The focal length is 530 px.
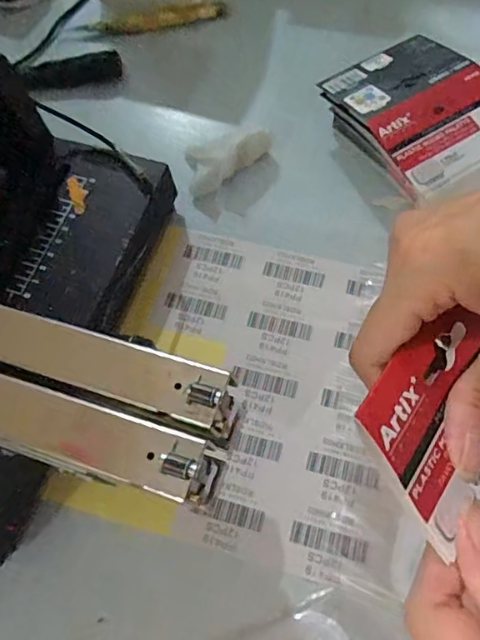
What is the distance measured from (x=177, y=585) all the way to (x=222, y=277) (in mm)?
191

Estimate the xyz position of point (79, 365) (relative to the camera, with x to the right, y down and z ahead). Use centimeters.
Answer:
(-7.1, 2.0, 24.6)

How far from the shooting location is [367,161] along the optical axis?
1.320ft

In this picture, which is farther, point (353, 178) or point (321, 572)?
point (353, 178)

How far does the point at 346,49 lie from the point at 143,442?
0.387m

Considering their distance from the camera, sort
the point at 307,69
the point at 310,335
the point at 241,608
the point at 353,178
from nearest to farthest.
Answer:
the point at 241,608 → the point at 310,335 → the point at 353,178 → the point at 307,69

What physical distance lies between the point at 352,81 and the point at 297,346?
0.204 m

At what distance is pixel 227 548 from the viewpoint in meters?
0.314

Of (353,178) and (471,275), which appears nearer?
(471,275)

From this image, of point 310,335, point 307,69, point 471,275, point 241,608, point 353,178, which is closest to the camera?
point 471,275

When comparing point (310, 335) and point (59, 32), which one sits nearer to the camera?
point (310, 335)

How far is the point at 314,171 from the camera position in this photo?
0.410 metres

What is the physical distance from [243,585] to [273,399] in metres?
0.104

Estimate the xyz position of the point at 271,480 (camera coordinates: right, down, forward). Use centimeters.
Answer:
(1.9, 9.5, 32.6)

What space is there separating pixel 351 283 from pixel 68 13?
0.376m

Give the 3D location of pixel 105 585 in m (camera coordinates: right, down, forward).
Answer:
(-0.074, 0.146, 0.314)

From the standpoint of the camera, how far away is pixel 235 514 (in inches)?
12.62

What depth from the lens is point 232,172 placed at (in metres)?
0.400

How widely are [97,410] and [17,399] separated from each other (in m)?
0.038

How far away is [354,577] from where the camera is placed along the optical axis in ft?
0.987

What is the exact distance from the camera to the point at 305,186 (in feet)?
1.335

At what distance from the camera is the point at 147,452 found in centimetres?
22.5

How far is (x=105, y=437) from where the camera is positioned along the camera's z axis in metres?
0.231
